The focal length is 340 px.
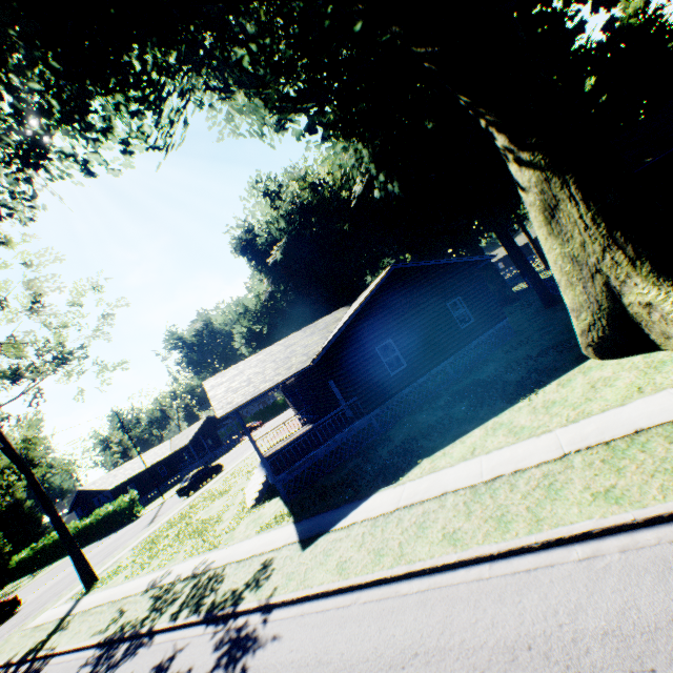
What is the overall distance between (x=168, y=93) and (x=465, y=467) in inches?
595

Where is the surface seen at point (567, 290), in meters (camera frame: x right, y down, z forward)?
(7.01, -1.39, 10.23)

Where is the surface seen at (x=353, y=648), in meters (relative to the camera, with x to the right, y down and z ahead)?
(0.28, 4.99, 5.39)

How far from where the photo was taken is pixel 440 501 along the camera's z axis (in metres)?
7.69

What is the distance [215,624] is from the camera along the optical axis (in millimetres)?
8367

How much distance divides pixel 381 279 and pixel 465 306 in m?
5.34

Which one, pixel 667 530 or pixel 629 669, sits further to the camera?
pixel 667 530

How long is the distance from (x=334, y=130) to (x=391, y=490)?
18.1 m

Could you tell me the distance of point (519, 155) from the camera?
9.80m

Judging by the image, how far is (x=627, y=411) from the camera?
22.8 ft

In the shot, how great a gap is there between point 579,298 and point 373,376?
8790mm

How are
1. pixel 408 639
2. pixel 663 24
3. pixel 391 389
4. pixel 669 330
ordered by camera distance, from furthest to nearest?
pixel 663 24 > pixel 391 389 > pixel 669 330 > pixel 408 639

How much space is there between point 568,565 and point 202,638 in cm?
833

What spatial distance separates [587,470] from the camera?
6.02 metres

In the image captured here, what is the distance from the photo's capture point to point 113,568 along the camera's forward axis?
67.9 ft

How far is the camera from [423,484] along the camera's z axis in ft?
29.1

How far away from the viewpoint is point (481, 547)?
5723mm

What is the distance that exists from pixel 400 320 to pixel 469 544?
12.2m

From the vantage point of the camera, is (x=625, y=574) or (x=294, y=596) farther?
(x=294, y=596)

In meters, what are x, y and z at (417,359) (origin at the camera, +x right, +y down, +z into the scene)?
(4.12, 1.14, 17.03)

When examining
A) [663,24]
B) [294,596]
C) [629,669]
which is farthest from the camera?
[663,24]

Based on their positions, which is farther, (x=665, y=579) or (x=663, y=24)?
(x=663, y=24)

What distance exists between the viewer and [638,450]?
578 cm
